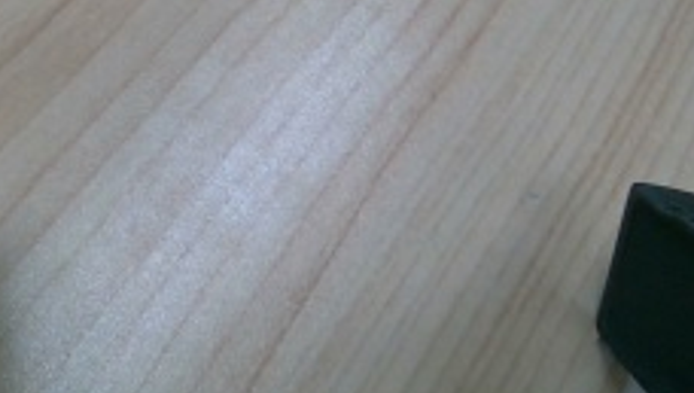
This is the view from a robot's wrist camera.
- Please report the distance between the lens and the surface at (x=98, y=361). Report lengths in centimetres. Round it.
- ~9 centimetres
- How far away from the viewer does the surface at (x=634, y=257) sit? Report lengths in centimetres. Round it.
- ~9 centimetres
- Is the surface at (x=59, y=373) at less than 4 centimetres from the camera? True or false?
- False
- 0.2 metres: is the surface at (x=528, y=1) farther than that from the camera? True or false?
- False
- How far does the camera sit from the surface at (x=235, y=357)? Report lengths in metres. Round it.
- ~0.09 metres
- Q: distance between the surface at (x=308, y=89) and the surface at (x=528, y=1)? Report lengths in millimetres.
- ~46 millimetres
